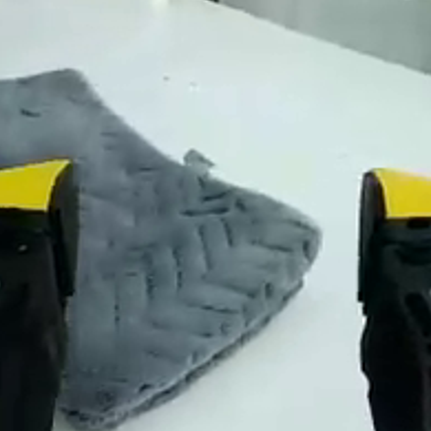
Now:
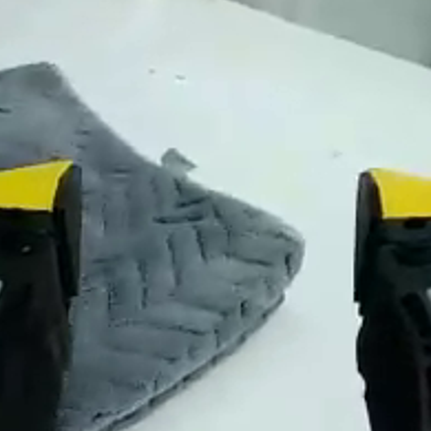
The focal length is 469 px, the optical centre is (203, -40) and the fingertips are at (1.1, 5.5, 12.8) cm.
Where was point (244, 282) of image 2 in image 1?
[267, 267]
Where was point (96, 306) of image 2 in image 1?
[136, 289]
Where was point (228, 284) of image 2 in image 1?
[253, 268]
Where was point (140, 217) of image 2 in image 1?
[168, 210]
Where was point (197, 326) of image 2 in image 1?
[227, 305]
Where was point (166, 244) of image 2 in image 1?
[197, 233]
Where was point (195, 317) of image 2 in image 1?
[225, 297]
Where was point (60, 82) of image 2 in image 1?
[85, 88]
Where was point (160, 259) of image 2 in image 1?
[191, 246]
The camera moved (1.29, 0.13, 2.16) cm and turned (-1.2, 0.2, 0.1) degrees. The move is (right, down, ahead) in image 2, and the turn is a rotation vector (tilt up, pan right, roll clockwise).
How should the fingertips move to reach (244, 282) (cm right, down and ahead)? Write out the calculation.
Match in image 1: (267, 267)
Lens distortion: too large to triangulate
Depth ≈ 17.5 cm
Right of the camera ≈ 1.8 cm
Down from the camera ≈ 14.6 cm
Offset = (right, down, depth) - fingertips = (1.8, 14.6, 17.5) - (1.1, 5.5, 12.8) = (0.7, 9.1, 4.7) cm
Would the fingertips close on that exact spot? no
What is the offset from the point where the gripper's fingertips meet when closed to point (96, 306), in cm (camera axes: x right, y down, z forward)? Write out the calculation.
Match in image 1: (136, 289)
Lens distortion: too large to triangulate
Depth ≈ 14.1 cm
Right of the camera ≈ -4.1 cm
Down from the camera ≈ 13.3 cm
Offset = (right, down, depth) - fingertips = (-4.1, 13.3, 14.1) - (1.1, 5.5, 12.8) = (-5.2, 7.8, 1.3) cm
Would the fingertips close on that exact spot? no
